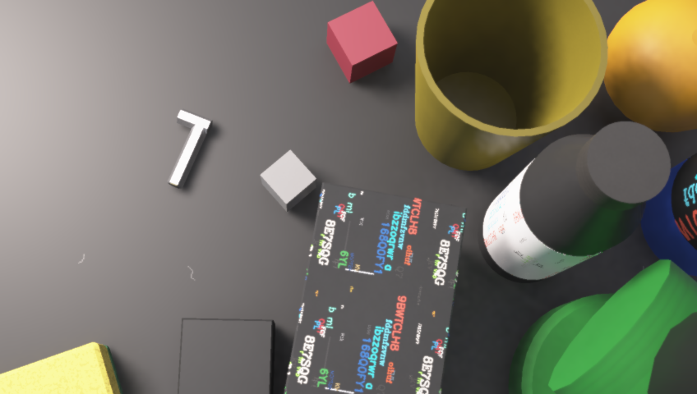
depth to the cup at pixel [503, 75]: 45.8 cm
the cup at pixel [503, 75] to the hex key at pixel [190, 145] dist: 16.9 cm
point [198, 115] distance from viewpoint: 45.5 cm
Distance (the cube at pixel [361, 42], point [546, 372]): 18.8 cm
estimated depth of the cube at pixel [361, 42]: 44.5 cm
point-to-point distance point [610, 18]–point [414, 189]: 15.0 cm
estimated depth of point [574, 272]: 45.0 cm
point [574, 272] ↔ point [540, 245] distance: 9.6 cm
